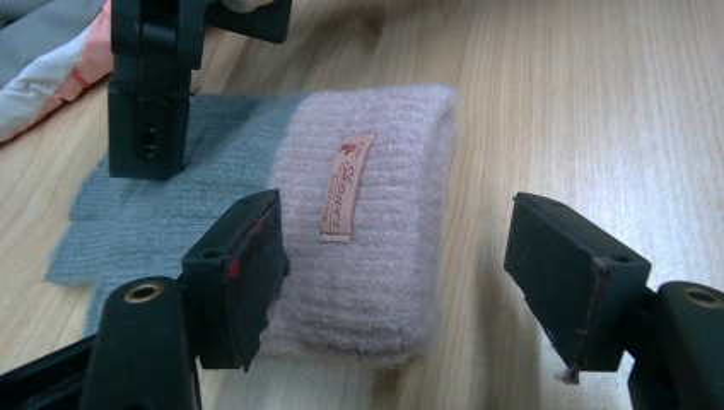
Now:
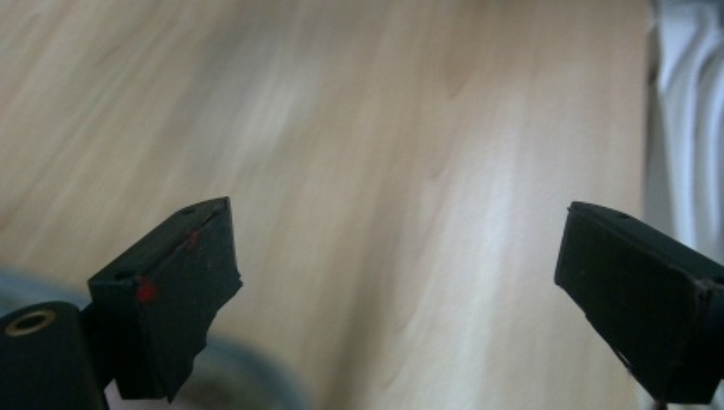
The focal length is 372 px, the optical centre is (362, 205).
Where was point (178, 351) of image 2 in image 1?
on the gripper
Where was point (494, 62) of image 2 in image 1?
[483, 193]
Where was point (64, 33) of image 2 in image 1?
out of view
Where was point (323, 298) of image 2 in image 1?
out of view
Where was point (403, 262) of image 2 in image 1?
out of view
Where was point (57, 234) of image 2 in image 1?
out of view
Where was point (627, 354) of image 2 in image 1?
on the gripper
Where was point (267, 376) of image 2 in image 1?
out of view
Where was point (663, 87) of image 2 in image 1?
out of view
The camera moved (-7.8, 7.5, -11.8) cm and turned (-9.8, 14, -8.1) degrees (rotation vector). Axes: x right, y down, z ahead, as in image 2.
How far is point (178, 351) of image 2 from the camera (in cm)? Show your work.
In image 1: it moves with the camera, so can't triangulate
Depth by eye ≈ 7.0 cm
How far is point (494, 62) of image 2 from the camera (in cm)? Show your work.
In image 1: (483, 193)
Lens distortion: small
With the camera's turn undone = (483, 193) rotated by (9.8, -14, 8.1) degrees = (394, 141)
Parallax in x = 394 - 494 = -100 px
Pixels from centre = 394 - 362 = 32 px
Depth = (focal length * move right - pixels from centre * move ahead) / parallax = (372 * (-7.8) - 32 * (-11.8)) / (-100) = (-2901.6 - (-377.6)) / (-100) = -2524 / (-100) = 25.2 cm
